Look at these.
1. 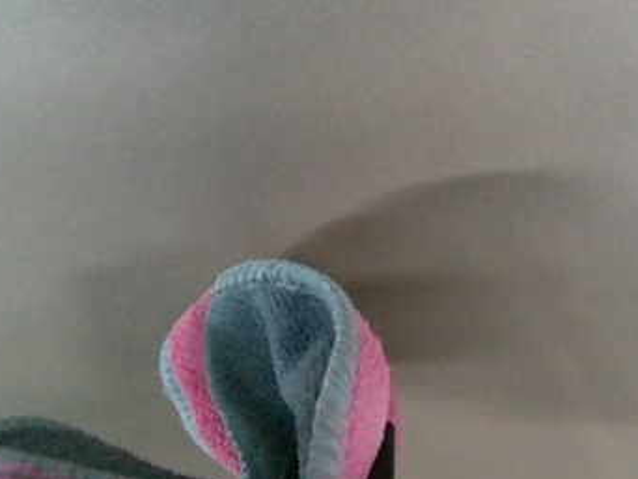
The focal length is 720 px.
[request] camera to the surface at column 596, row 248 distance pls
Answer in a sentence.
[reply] That's 18.0 cm.
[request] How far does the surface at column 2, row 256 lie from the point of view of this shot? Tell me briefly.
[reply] Estimated at 22.7 cm.
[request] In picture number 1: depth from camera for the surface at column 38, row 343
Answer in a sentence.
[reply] The surface at column 38, row 343 sits about 24.2 cm away.
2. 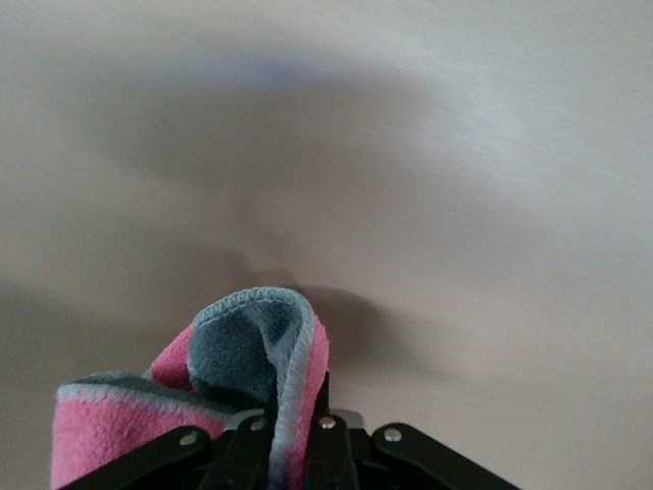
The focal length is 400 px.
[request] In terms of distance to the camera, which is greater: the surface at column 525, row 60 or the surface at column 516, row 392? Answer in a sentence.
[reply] That's the surface at column 516, row 392.
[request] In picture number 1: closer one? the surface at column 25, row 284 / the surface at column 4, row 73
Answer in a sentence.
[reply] The surface at column 4, row 73 is nearer the lens.
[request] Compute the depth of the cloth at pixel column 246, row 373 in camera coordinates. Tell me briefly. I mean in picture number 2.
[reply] About 15.4 cm from the camera.
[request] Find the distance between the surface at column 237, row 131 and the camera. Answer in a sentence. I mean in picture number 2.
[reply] The depth is 14.5 cm.
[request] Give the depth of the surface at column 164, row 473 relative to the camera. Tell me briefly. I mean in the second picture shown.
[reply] Depth: 9.8 cm.
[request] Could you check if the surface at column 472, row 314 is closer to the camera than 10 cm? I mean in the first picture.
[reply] No
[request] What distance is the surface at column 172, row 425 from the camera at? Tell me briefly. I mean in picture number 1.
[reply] About 24.2 cm from the camera.
